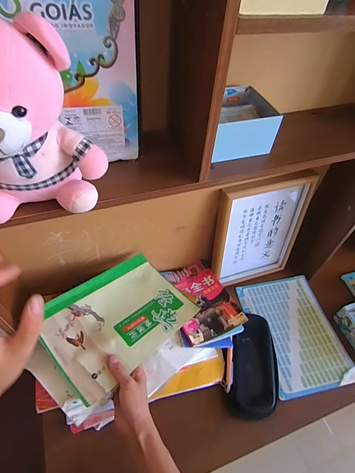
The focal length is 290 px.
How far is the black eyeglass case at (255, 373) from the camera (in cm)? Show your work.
Edges: (261, 316), (249, 420)
Physical size ≈ 24.2 cm
Size in pixels = √((261 − 249)² + (420 − 316)²) = 105 px
Distance from the camera = focal length × physical size ÷ size in pixels = 290 × 24.2 ÷ 105 = 66.8 cm
